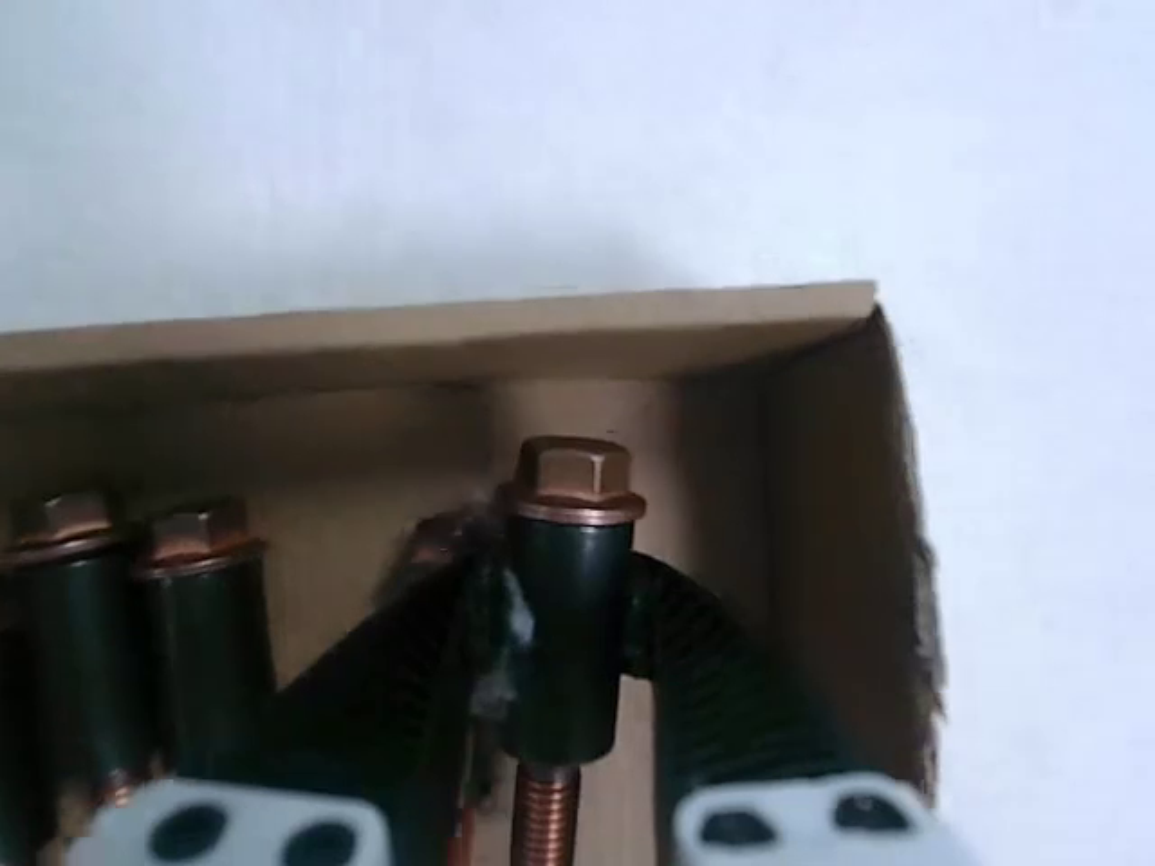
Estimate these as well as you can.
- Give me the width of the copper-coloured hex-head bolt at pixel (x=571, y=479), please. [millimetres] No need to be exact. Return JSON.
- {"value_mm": 18}
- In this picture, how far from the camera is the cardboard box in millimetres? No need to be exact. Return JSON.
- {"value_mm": 158}
